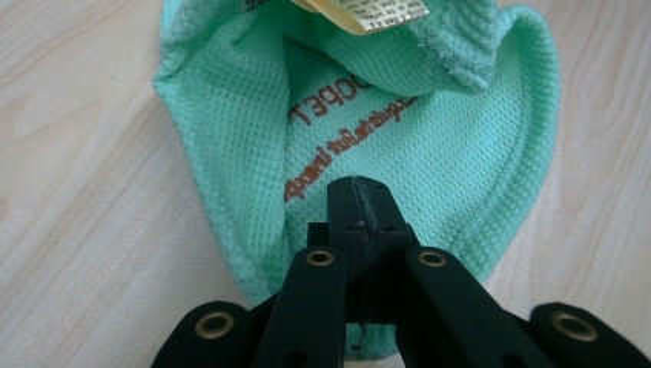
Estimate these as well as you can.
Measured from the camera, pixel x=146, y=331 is 3.8 in away.
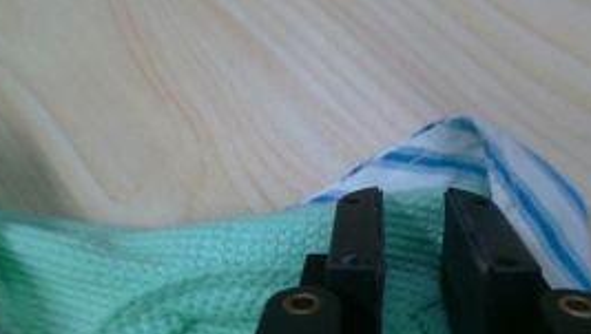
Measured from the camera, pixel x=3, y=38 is 6.5 in away.
